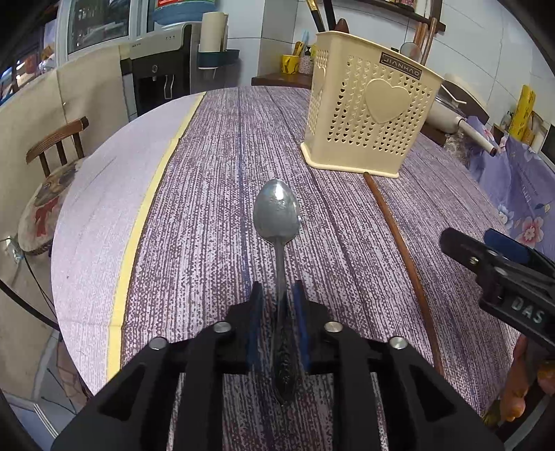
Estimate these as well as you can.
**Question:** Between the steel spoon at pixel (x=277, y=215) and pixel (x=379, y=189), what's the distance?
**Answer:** About 0.142 meters

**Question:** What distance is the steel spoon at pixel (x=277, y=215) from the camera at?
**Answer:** About 0.151 meters

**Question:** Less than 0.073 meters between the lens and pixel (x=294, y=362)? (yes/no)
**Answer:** No

